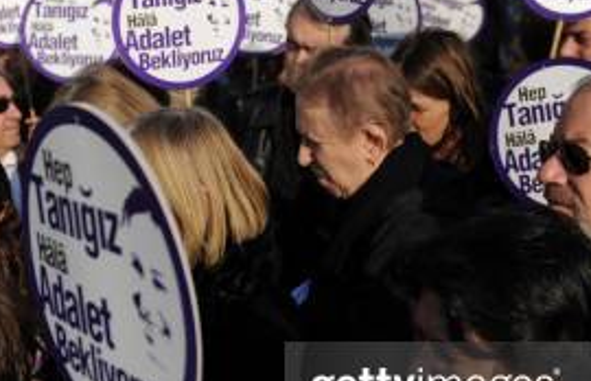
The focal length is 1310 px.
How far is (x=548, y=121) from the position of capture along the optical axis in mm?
4408

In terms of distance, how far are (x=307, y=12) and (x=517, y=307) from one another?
4.20 metres

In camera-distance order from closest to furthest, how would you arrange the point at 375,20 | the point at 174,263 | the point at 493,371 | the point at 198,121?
1. the point at 174,263
2. the point at 493,371
3. the point at 198,121
4. the point at 375,20

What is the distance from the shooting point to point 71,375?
6.93ft

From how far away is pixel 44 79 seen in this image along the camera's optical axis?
8185 mm

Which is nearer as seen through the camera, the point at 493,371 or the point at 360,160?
the point at 493,371

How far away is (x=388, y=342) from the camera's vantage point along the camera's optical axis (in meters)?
2.55

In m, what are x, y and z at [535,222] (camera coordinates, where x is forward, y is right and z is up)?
(2.31, 0.41, -0.06)

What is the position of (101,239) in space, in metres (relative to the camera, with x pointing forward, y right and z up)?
(1.92, -0.29, -0.07)

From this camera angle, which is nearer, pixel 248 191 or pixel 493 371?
pixel 493 371

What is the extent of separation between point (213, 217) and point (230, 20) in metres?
3.05

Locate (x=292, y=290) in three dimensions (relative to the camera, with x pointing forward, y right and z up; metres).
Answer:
(4.25, -0.01, -0.32)

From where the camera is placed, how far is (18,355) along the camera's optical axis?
2.07 meters

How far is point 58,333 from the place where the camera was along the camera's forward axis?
2.14 metres

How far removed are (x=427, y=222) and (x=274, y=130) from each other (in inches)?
98.0

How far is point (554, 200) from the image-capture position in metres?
3.12

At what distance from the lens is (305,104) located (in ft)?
12.9

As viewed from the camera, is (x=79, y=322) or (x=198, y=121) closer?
(x=79, y=322)

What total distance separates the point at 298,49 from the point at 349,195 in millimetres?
2460

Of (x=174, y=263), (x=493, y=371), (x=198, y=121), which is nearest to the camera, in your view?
(x=174, y=263)

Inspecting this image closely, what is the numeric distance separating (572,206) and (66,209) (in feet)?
4.73

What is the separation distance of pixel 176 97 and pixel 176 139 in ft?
9.86

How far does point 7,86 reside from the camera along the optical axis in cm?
511
